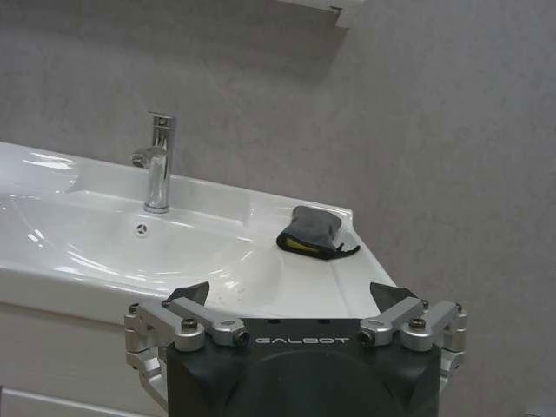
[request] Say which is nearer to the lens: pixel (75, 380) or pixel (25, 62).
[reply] pixel (75, 380)
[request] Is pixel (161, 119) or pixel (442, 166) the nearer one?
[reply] pixel (161, 119)
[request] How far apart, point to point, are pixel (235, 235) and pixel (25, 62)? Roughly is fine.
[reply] 58 centimetres
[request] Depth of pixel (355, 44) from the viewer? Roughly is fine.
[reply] 68 centimetres
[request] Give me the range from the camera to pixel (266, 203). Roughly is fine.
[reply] 72 centimetres
